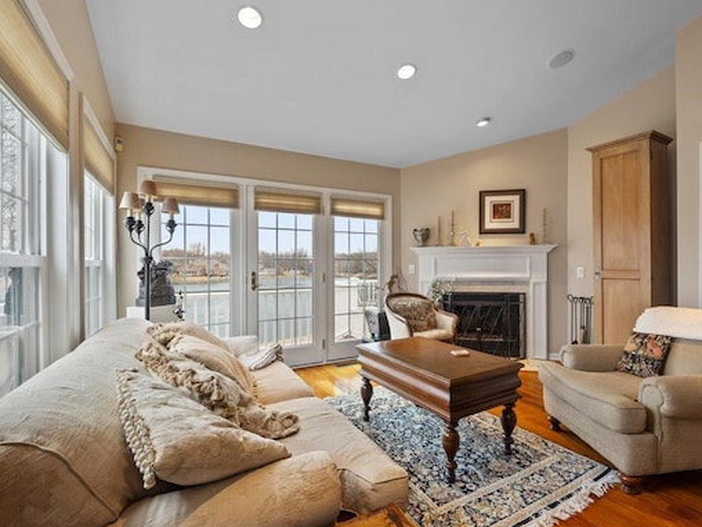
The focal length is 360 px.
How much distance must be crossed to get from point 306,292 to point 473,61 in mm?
2955

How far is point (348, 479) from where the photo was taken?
127cm

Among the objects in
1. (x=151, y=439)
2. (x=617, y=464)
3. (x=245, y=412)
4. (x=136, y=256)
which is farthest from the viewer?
(x=136, y=256)

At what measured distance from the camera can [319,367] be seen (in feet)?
14.1

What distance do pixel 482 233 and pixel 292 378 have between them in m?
3.13

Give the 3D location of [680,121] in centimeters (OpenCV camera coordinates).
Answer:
(276, -119, 275)

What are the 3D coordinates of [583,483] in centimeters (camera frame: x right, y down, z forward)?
(127, 120, 182)

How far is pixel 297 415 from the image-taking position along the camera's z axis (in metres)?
1.77

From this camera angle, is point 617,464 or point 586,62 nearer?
point 617,464

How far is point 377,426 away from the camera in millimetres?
2579

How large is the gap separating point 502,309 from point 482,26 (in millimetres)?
3003

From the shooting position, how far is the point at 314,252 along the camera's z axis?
4427 millimetres

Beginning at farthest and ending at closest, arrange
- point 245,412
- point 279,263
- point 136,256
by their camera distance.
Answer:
point 279,263, point 136,256, point 245,412

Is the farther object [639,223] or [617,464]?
[639,223]

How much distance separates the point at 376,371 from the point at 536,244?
2757 millimetres

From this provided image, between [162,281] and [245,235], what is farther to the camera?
[245,235]

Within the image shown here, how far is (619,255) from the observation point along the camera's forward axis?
3.06m

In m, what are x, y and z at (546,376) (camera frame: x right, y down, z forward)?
(1.35, 0.78, 2.33)

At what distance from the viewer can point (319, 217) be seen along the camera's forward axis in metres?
4.44

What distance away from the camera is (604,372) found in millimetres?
2347

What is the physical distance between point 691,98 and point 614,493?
120 inches

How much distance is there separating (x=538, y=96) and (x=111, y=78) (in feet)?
12.2

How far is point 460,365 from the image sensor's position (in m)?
2.17
